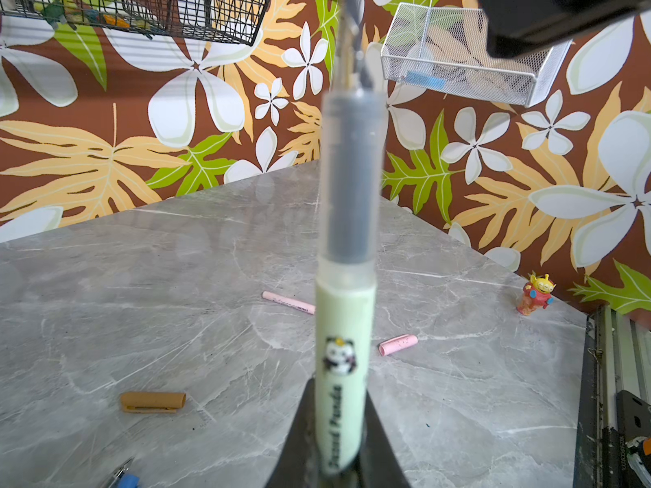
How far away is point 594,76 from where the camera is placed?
0.419 meters

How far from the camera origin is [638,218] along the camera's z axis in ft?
1.450

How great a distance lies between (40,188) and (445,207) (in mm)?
756

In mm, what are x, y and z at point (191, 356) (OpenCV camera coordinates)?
(-156, 122, 326)

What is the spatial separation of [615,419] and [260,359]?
46.7 centimetres

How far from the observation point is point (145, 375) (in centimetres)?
30.3

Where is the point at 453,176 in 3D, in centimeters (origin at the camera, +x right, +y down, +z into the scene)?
(29.9, -14.7, 62.6)

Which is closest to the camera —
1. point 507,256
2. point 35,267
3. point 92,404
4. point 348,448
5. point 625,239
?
point 348,448

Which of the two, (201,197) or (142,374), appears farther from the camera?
(201,197)

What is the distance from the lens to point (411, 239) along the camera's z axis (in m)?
0.584

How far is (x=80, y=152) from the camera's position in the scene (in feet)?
1.395

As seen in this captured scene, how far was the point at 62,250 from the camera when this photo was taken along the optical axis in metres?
0.412

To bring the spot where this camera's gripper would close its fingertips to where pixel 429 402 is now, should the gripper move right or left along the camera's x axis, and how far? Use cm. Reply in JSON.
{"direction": "right", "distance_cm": 12.3}

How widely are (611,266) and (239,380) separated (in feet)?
2.169

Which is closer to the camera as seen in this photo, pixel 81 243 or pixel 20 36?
pixel 20 36

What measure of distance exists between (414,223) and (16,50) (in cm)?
67.2

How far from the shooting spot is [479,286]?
502 mm

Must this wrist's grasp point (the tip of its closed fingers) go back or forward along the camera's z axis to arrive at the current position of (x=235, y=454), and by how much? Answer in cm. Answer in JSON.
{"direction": "forward", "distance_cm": 16.9}

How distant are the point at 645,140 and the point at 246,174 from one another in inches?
28.96

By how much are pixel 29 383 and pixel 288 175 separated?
0.563 m

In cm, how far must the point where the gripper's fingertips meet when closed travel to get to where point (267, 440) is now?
23.3

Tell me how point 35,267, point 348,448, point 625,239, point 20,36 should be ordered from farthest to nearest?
point 625,239, point 35,267, point 20,36, point 348,448

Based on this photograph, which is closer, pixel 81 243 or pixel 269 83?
pixel 81 243

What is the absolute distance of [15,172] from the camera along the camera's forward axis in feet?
1.263

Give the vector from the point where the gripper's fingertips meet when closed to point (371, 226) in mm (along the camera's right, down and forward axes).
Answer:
(6, -53, -44)

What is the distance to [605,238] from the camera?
481 millimetres

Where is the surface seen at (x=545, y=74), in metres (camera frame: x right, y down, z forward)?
(0.347, -0.250, 0.416)
